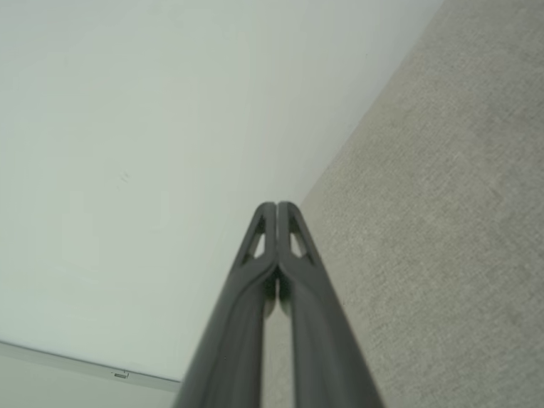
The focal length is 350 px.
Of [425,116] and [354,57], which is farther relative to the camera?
[354,57]

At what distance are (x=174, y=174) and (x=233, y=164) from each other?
0.11m

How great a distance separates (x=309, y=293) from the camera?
75mm

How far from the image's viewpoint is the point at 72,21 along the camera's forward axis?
502 millimetres

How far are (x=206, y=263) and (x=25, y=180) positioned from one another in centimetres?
38.1

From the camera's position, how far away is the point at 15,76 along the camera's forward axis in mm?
544

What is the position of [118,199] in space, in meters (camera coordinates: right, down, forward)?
(-0.294, -0.010, 0.669)

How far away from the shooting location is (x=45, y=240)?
727 mm

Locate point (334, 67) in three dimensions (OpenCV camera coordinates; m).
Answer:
(0.097, -0.213, 0.536)

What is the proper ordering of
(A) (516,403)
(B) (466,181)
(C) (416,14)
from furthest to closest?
(C) (416,14) → (B) (466,181) → (A) (516,403)

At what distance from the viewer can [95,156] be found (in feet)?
2.04

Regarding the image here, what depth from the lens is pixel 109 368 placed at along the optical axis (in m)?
0.98

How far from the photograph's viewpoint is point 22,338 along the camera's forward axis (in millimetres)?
908

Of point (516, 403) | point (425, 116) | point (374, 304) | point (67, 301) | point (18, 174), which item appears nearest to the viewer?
point (516, 403)

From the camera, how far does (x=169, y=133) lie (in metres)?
0.60

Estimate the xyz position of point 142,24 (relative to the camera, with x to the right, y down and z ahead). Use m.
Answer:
(-0.192, -0.266, 0.505)

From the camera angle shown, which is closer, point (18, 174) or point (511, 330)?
point (511, 330)

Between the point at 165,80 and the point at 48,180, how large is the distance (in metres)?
0.31

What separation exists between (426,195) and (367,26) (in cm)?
37.6

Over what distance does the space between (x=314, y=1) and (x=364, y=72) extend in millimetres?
130

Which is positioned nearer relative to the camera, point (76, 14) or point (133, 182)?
point (76, 14)

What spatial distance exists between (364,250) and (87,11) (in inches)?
20.35

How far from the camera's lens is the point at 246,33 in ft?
1.68
